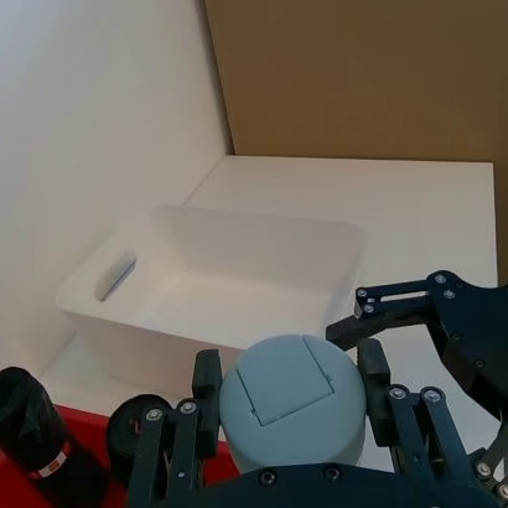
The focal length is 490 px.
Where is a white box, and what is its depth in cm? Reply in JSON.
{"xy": [191, 279], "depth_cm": 66.1}
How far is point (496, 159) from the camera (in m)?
0.83
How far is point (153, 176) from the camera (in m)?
0.77
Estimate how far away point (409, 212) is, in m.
0.75
